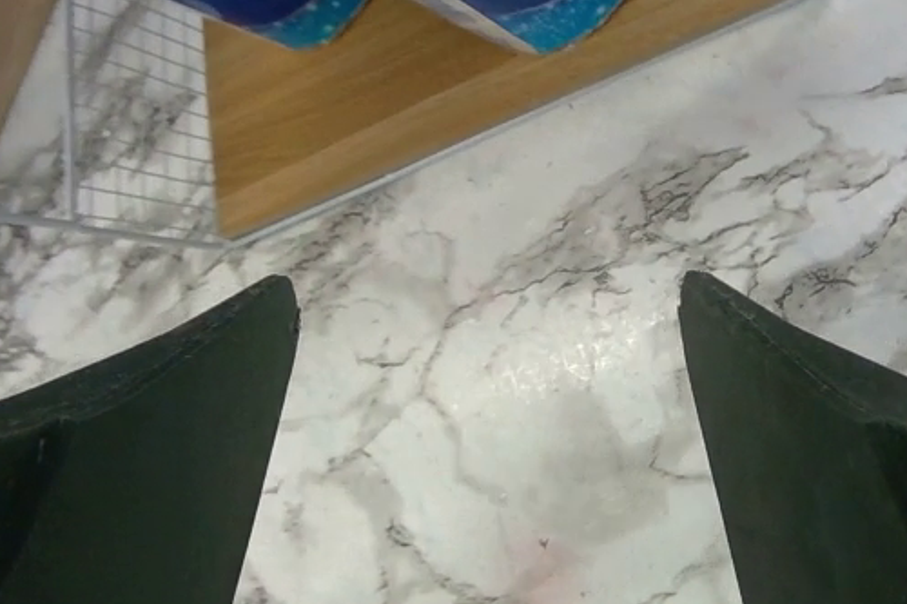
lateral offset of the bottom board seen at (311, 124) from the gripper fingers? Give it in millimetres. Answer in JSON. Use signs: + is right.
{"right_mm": -88}

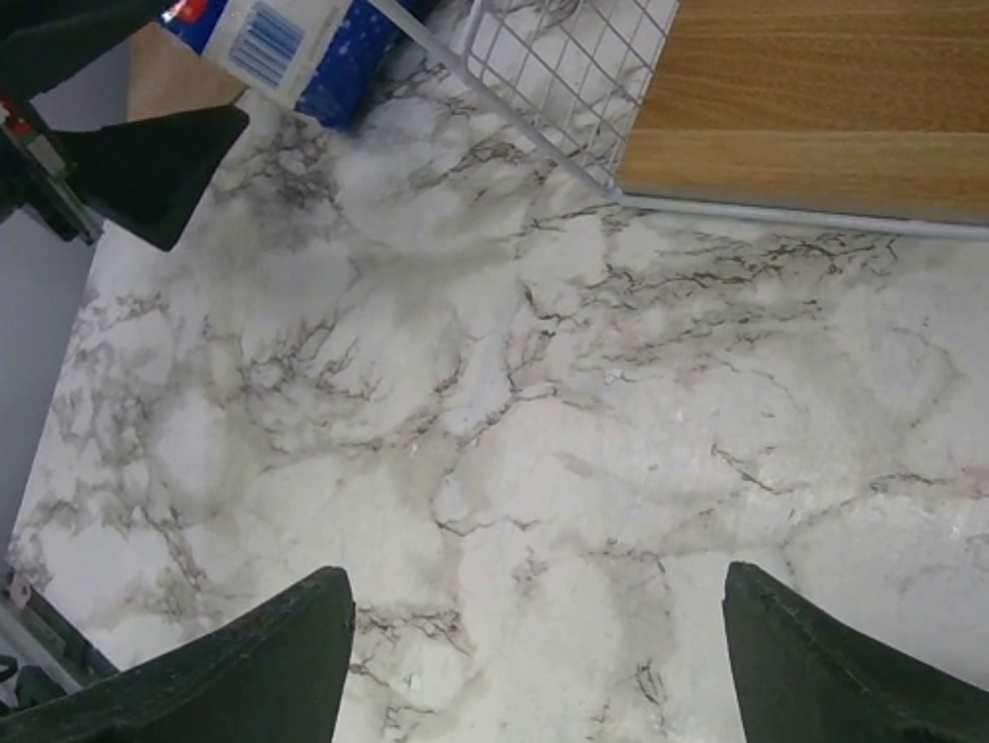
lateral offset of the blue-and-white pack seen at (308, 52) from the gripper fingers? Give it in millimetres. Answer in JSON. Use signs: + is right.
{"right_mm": -110}

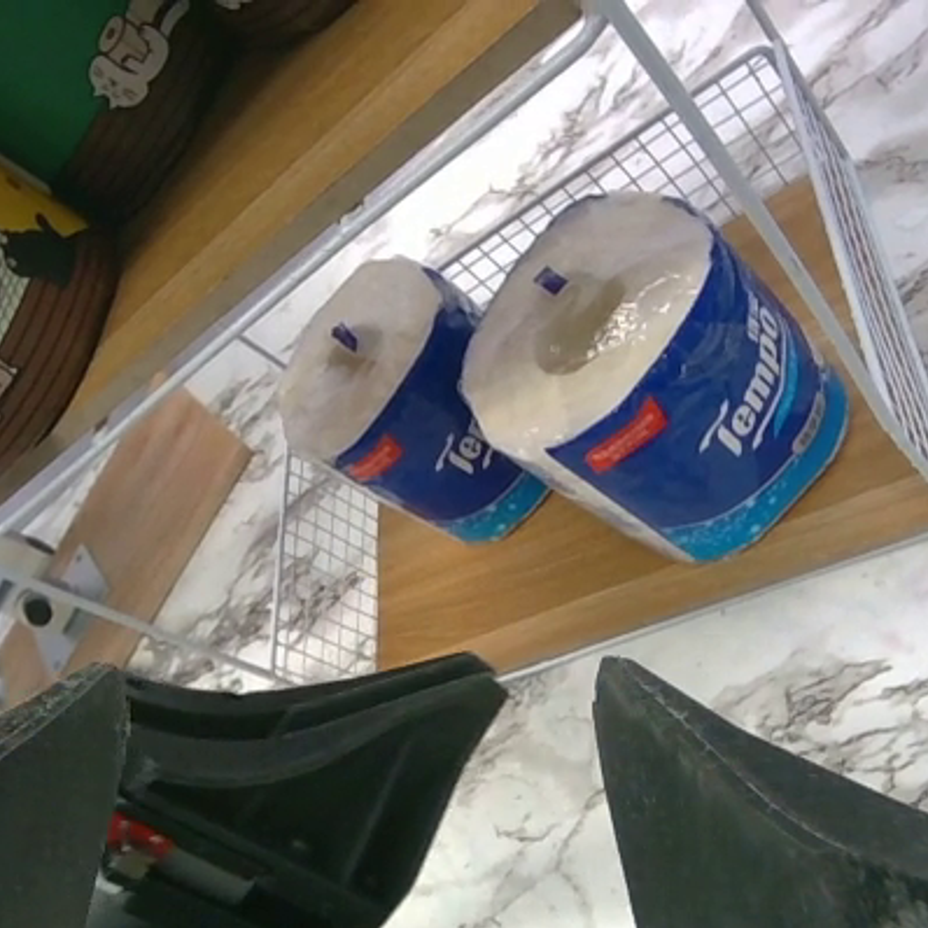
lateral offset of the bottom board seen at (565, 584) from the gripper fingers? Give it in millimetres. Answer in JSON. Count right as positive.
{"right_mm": 89}

